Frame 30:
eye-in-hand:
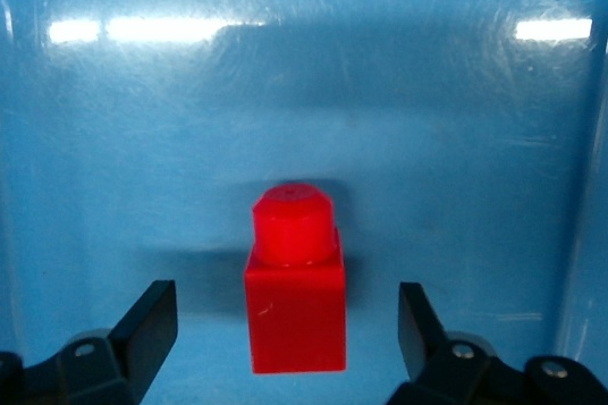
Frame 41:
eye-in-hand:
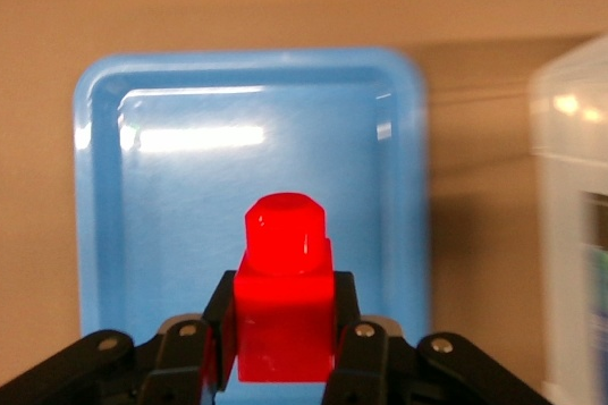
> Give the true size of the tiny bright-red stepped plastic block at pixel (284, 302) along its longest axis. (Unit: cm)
6.0 cm.
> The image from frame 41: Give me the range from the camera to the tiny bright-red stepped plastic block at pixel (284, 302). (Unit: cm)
13.2 cm.
